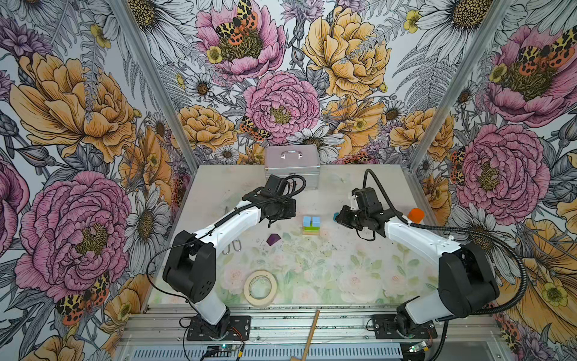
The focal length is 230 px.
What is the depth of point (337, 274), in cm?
87.2
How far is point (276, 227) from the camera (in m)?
0.994
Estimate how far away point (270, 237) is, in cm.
94.7
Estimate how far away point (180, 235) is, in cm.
47.1
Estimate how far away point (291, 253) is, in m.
0.921
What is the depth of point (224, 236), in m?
0.503
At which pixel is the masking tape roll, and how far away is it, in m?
(254, 301), 0.777 m
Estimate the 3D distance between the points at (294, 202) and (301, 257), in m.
0.260
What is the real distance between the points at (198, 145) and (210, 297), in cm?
81.5
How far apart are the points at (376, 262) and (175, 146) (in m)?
1.021
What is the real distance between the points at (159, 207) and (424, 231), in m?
0.959
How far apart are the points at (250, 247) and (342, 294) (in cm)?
39.5
